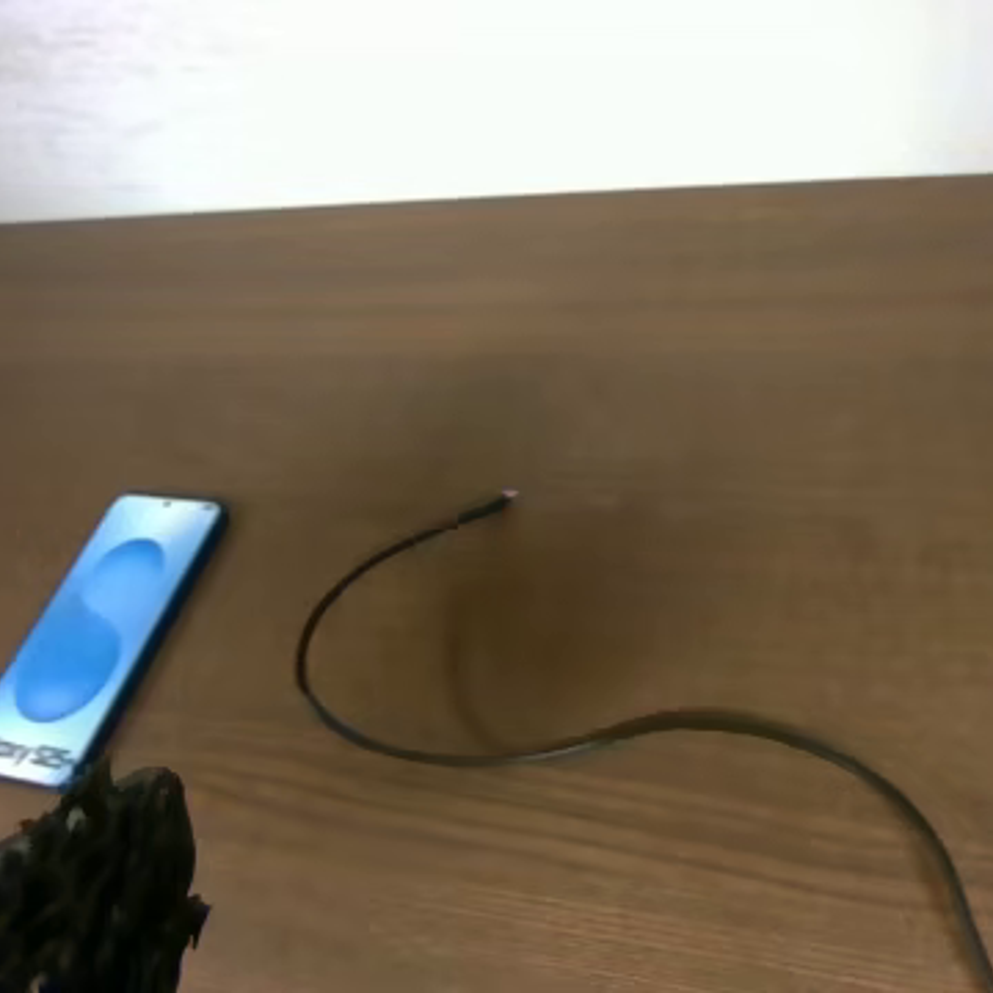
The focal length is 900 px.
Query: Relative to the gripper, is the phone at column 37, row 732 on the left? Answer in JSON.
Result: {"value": true}
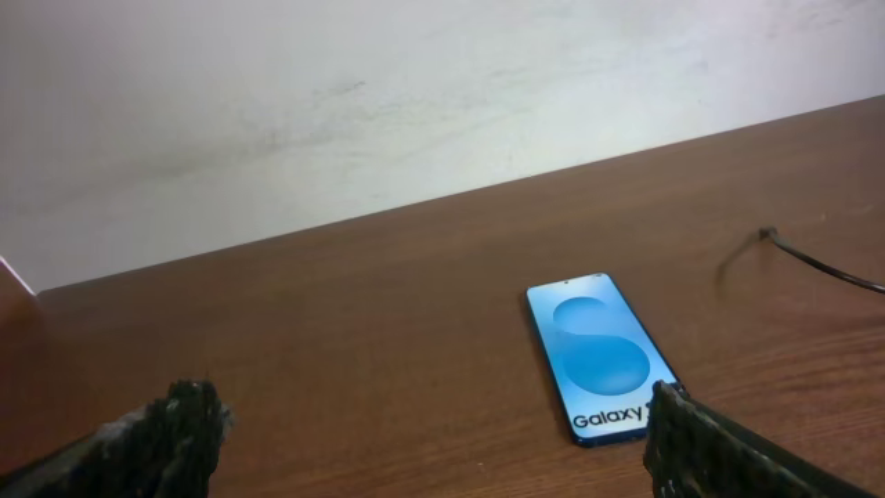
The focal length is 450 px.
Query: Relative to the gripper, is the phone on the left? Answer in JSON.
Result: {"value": false}
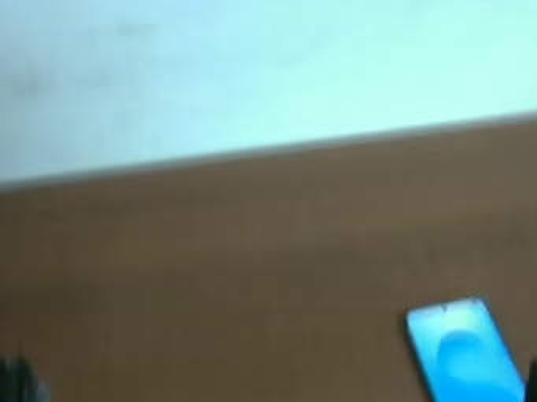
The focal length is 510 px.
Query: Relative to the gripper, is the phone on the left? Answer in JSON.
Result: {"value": false}
